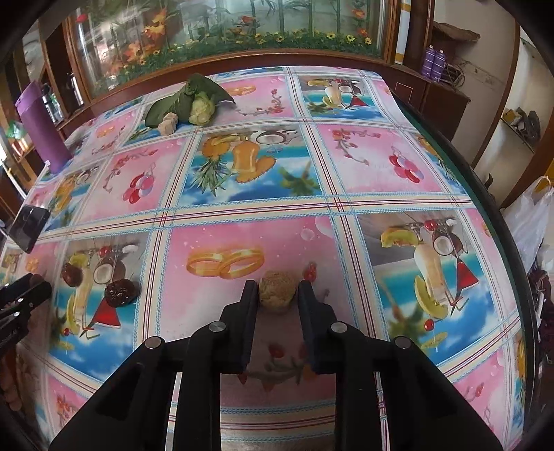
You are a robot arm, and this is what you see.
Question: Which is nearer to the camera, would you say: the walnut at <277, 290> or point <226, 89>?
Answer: the walnut at <277, 290>

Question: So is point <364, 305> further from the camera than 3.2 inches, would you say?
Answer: yes

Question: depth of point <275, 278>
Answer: 4.8 inches

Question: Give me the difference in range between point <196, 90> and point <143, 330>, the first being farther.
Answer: 4.3 inches

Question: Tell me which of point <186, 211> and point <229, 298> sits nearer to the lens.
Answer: point <229, 298>

